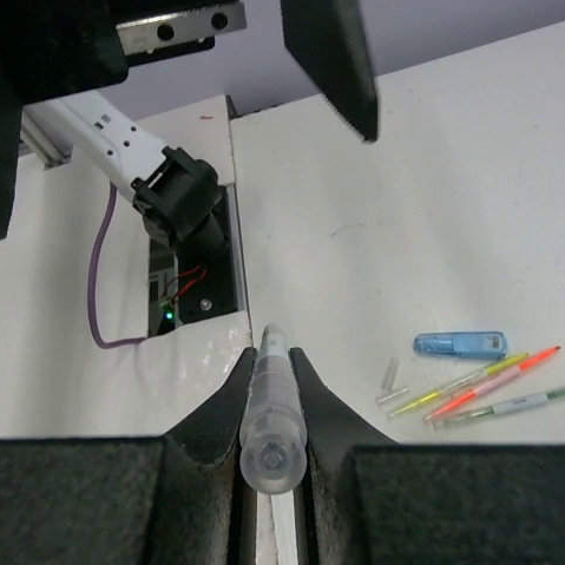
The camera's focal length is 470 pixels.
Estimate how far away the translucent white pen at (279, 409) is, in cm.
9.1
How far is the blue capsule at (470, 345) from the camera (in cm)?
43.5
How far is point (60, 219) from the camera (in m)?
0.689
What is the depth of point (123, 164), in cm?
44.4
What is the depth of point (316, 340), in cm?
50.0
